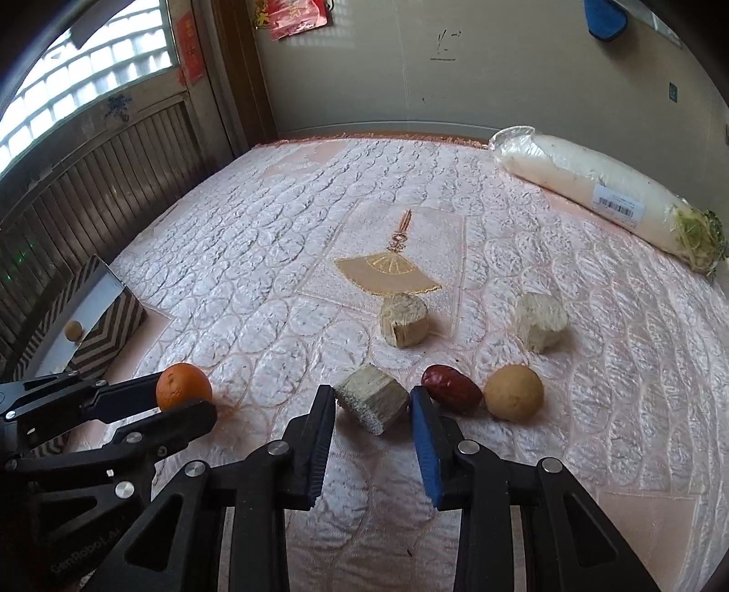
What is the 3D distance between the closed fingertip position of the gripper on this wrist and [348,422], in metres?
0.014

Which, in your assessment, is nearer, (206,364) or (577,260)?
(206,364)

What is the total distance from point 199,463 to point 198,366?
0.359ft

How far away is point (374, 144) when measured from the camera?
0.377 metres

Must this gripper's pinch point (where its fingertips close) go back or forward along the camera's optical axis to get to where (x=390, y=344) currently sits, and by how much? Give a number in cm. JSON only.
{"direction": "forward", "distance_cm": 2.3}

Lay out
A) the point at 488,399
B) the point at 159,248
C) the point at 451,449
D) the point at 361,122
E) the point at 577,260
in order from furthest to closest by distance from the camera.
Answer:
1. the point at 361,122
2. the point at 159,248
3. the point at 577,260
4. the point at 488,399
5. the point at 451,449

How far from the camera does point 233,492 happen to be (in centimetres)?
6.2

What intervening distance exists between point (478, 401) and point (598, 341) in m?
0.101

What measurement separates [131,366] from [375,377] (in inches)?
7.67

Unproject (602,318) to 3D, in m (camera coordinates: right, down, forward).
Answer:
(0.160, -0.003, 0.141)

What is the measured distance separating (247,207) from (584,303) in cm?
34.7

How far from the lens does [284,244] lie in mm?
227

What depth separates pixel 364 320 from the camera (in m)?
0.165

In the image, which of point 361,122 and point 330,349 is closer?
point 330,349

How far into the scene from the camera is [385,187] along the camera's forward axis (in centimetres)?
27.2

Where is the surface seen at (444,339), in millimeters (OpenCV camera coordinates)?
(43, 9, 150)

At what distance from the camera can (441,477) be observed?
0.225 ft

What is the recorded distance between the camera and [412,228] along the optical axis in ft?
0.717

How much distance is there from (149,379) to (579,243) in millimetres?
332

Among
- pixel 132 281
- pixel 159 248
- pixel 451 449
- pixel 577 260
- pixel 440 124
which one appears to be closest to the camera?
pixel 451 449

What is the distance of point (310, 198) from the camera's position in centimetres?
27.5

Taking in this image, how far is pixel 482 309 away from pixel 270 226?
206mm

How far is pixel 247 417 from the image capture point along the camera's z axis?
13.3 cm

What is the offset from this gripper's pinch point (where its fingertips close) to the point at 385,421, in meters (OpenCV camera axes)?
(0.007, 0.003, -0.022)

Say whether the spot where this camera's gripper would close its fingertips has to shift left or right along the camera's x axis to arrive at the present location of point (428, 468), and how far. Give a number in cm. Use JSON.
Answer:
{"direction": "right", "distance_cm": 1.8}

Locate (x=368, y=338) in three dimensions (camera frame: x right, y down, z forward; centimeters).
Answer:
(0.1, 0.8, 15.7)
